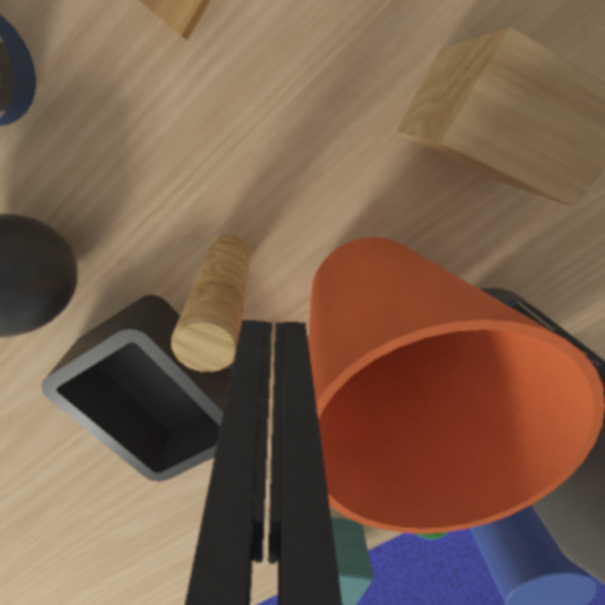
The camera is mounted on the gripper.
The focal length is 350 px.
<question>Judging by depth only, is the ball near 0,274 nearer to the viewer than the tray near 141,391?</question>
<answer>Yes</answer>
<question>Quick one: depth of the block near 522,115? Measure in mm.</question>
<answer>118 millimetres</answer>
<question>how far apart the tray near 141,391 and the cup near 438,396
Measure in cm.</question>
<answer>17.4 centimetres</answer>
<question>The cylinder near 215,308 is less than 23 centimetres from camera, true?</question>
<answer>Yes</answer>
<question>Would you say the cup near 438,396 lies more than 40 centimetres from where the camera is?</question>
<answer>No</answer>
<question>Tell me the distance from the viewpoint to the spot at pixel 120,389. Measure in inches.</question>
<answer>8.7 inches</answer>
